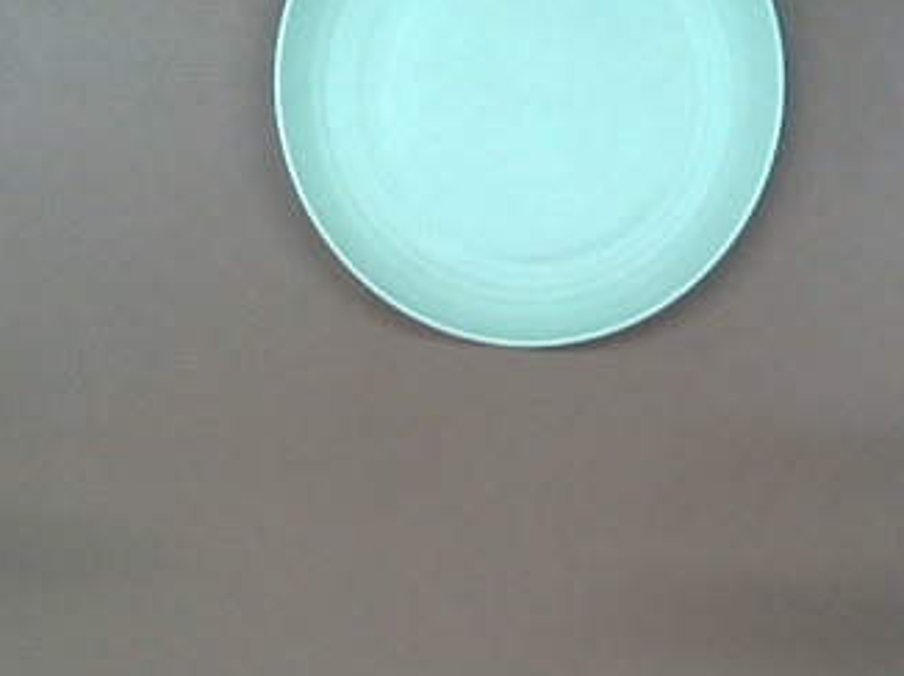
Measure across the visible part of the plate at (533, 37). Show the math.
True span ≈ 22.7 cm
Edges: (275, 80), (783, 80)
Span in pixels = 783 − 275 = 508 px
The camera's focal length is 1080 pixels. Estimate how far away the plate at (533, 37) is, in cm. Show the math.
Depth = focal length × true span / span in pixels = 1080 × 22.7 / 508 = 48.3 cm
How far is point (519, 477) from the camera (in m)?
0.534
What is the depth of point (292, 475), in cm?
53.6
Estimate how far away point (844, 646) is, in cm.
55.0
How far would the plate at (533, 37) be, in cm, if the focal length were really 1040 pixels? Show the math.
Depth = focal length × true span / span in pixels = 1040 × 22.7 / 508 = 46.5 cm
